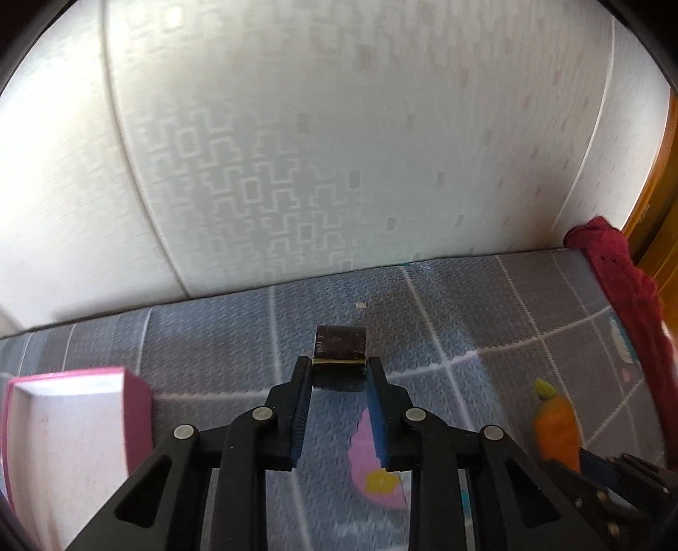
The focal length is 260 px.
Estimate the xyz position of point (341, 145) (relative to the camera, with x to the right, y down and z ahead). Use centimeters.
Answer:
(0.3, -8.4, 13.0)

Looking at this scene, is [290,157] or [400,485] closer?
[400,485]

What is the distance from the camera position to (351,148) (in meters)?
0.133

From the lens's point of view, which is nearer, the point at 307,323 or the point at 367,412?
the point at 367,412

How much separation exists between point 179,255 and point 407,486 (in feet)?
0.670

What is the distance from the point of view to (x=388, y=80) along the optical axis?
0.102m

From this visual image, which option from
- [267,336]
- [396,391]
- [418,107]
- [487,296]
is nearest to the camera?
[396,391]

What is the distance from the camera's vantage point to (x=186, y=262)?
0.165 metres

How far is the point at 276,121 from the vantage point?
0.111 m

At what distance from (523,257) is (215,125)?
30.2 cm

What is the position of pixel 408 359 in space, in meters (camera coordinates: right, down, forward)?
(0.046, 0.041, 0.157)

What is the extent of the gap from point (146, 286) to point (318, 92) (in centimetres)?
18.6

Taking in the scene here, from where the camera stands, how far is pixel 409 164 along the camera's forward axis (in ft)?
0.481

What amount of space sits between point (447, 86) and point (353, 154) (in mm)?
76

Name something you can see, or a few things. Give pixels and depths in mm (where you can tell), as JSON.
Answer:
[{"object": "patterned white wall", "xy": [297, 148], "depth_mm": 126}, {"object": "pink box", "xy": [64, 428]}, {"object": "grey patterned mat", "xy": [466, 305], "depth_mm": 182}]

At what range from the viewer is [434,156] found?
145 millimetres

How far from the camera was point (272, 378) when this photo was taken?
0.147 metres

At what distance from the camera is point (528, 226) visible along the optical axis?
0.711 ft
